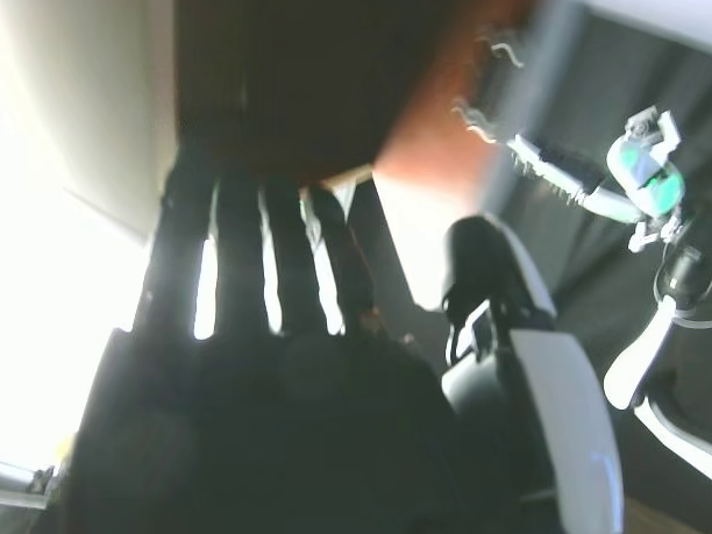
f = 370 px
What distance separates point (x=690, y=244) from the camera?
437 mm
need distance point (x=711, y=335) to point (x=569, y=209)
451 mm
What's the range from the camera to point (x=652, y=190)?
376 mm
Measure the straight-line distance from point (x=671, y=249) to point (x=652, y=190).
146 mm
